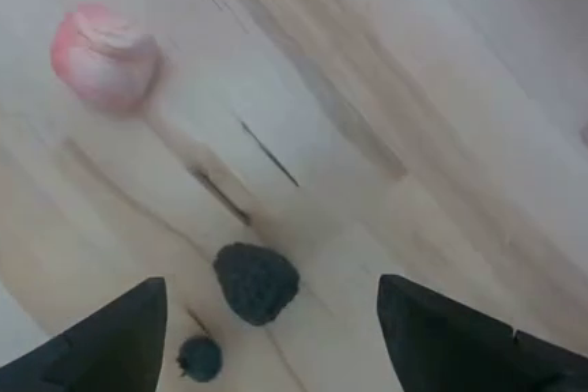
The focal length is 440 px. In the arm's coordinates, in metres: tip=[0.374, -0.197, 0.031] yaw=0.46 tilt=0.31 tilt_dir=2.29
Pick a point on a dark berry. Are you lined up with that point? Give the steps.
Dark berry: at (257, 285)
Spot straight below the gripper: (272, 272)
Gap right in the image ~ -0.004 m
Gap up in the image ~ -0.004 m
Image right, in the arm's axes = (cos(yaw), sin(yaw)) = (cos(0.46), sin(0.46)) = (0.896, 0.444)
Image up, in the arm's axes = (-sin(yaw), cos(yaw)) = (-0.444, 0.896)
Move = gap right * image right + gap up * image up = -0.004 * (0.896, 0.444) + (-0.004) * (-0.444, 0.896) = (-0.002, -0.005) m
New position = tip + move = (0.374, -0.197) + (-0.002, -0.005) = (0.372, -0.202) m
Length of the move = sqrt((-0.002)**2 + (-0.005)**2) = 0.005 m
Lined up (within 0.02 m)? 0.005 < 0.02, so yes
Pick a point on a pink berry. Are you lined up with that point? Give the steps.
Pink berry: at (106, 57)
Spot straight below the gripper: (272, 272)
Gap right in the image ~ -0.048 m
Gap up in the image ~ 0.063 m
Image right, in the arm's axes = (cos(yaw), sin(yaw)) = (cos(0.46), sin(0.46)) = (0.896, 0.444)
Image up, in the arm's axes = (-sin(yaw), cos(yaw)) = (-0.444, 0.896)
Move = gap right * image right + gap up * image up = -0.048 * (0.896, 0.444) + 0.063 * (-0.444, 0.896) = (-0.071, 0.035) m
New position = tip + move = (0.374, -0.197) + (-0.071, 0.035) = (0.303, -0.162) m
Length of the move = sqrt((-0.071)**2 + 0.035**2) = 0.079 m
Lined up (within 0.02 m)? 0.079 >= 0.02, so no
